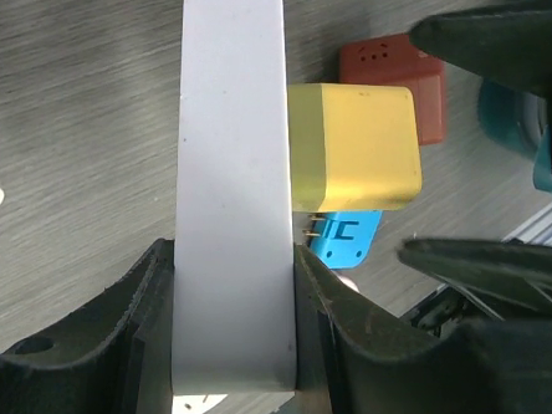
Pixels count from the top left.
What's the range from the camera to pixel (535, 358)? 3.5cm
How long would a straight line from pixel (249, 332) to pixel (139, 14) be? 17.8cm
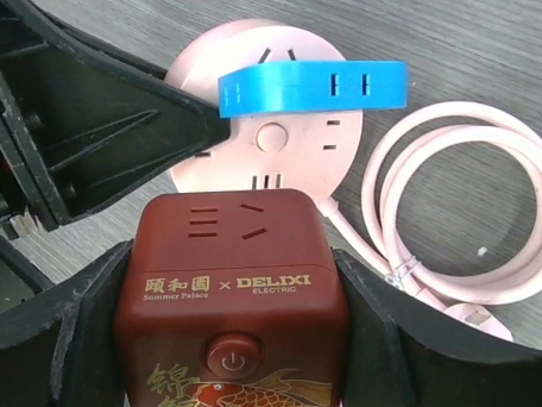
What's the range from the camera to pixel (169, 304)? 10.4cm
How long would a straight line from pixel (316, 25) to pixel (169, 304) be? 21.9cm
